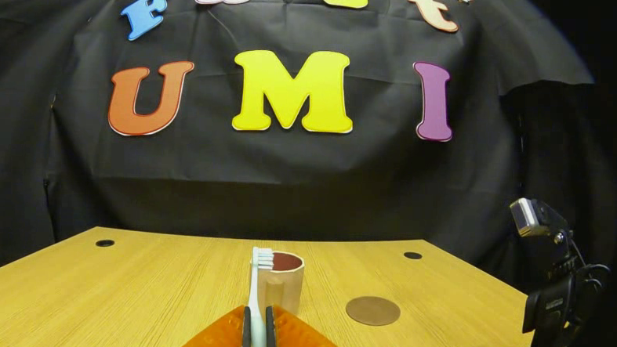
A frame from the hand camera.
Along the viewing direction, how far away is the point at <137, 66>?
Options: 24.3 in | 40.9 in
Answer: 24.3 in
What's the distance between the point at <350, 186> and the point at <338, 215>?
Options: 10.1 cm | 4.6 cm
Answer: 10.1 cm
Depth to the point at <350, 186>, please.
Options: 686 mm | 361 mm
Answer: 686 mm
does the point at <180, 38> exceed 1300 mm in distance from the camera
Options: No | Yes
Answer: No
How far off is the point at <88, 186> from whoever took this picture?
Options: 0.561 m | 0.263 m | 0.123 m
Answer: 0.561 m
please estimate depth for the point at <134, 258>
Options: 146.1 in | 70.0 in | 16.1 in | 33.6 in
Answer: 16.1 in
